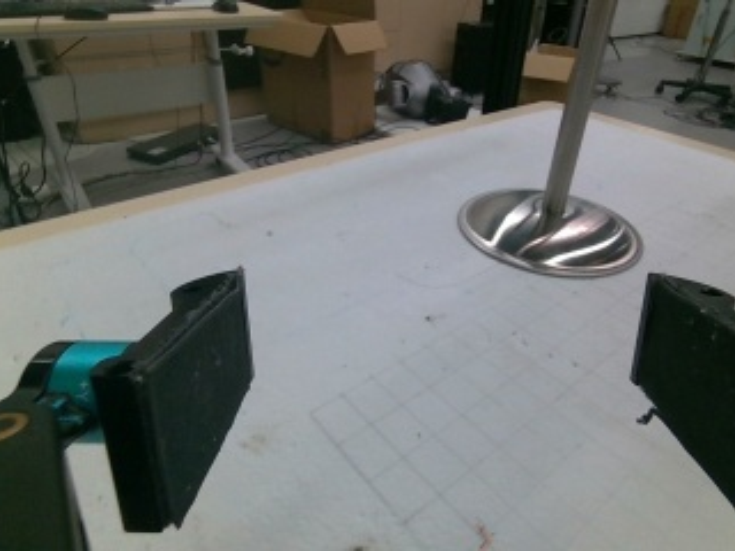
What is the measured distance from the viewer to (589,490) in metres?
0.21

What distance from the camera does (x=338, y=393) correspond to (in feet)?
0.85

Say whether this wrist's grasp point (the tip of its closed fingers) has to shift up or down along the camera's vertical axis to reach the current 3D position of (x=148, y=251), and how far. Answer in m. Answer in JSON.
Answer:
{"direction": "up", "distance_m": 0.025}

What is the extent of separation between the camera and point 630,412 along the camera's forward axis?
249mm

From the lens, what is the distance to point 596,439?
0.23m

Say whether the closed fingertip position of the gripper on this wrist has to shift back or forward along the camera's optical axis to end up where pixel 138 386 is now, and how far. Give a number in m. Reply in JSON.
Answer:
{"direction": "back", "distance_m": 0.052}

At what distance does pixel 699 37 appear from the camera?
4.36m

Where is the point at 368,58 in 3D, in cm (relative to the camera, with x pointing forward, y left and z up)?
(233.0, -0.8, 101.5)

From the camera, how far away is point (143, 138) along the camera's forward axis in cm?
239.9

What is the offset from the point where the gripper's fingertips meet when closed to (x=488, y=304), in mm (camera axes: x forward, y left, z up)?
(211, -64, -11)

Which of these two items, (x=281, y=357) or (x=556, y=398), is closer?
(x=556, y=398)

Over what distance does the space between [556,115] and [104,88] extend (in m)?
1.67

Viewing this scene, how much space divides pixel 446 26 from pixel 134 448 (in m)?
3.64

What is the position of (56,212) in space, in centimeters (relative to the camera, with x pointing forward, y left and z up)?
(174.4, 105.7, 21.5)

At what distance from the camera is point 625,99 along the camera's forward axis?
3.36 m

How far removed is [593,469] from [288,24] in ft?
7.67

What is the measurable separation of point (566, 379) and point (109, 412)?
25.3 cm

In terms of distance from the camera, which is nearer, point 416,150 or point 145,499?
point 145,499

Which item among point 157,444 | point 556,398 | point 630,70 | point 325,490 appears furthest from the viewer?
point 630,70

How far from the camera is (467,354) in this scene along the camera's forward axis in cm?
28.4

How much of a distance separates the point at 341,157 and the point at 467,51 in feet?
9.73

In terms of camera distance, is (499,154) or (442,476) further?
(499,154)

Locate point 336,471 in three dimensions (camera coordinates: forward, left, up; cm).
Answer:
(22.2, 1.3, -8.7)

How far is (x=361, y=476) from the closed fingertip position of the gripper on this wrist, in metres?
0.14

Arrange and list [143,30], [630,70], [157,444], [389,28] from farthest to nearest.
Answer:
[630,70] > [389,28] > [143,30] > [157,444]

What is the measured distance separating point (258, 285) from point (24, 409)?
0.28 m

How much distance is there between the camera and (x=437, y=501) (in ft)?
0.69
